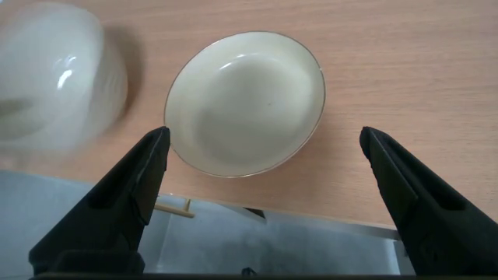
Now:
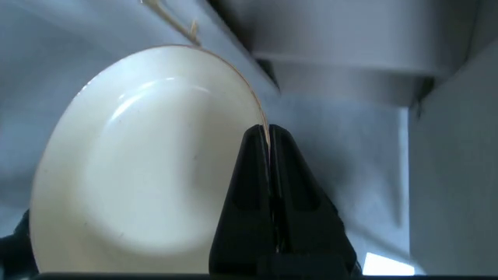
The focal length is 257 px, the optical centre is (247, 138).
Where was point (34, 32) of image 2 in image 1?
[27, 189]
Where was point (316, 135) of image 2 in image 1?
[309, 263]
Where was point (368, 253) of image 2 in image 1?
out of view
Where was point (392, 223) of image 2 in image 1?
out of view
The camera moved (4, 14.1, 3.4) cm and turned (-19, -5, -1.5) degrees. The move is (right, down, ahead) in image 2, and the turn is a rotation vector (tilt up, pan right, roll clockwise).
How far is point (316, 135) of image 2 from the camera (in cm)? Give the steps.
In image 1: (309, 263)
Lens distortion: small
Corrected for the turn = (309, 263) rotated by (19, 5, 1.5) degrees = (324, 173)
Disparity in y = 173 - 135 = 38 px
Pixels from centre = 173 - 138 = 35 px
Depth = (focal length * move down - pixels from centre * move ahead) / disparity = (257 * 14.1 - 35 * 3.4) / 38 = (3623.7 - 119) / 38 = 3504.7 / 38 = 92.2 cm
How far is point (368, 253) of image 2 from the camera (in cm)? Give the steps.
In image 1: out of view, so can't triangulate
Estimated depth: about 81.0 cm
